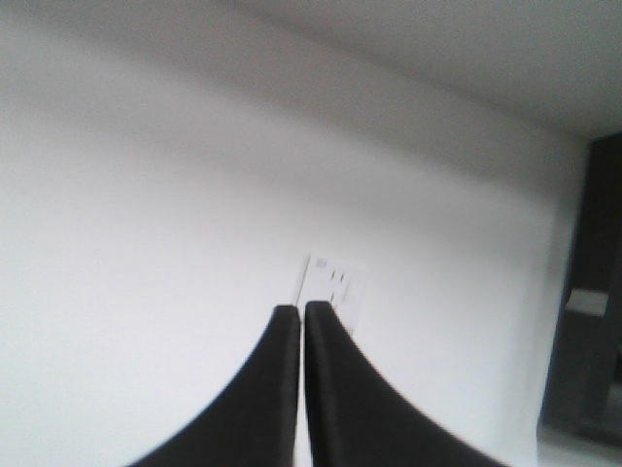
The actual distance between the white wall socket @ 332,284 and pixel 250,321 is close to 116 millimetres.
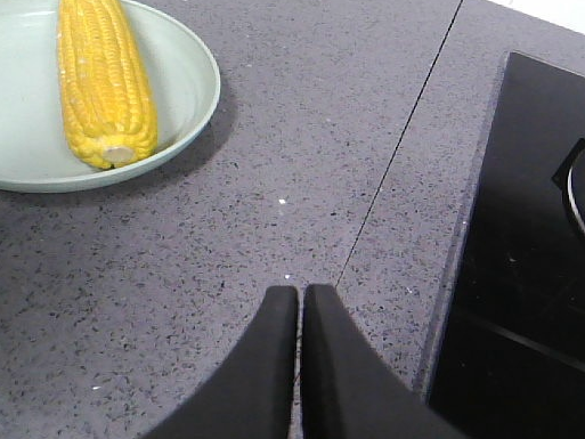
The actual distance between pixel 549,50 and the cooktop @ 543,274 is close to 301 millimetres.
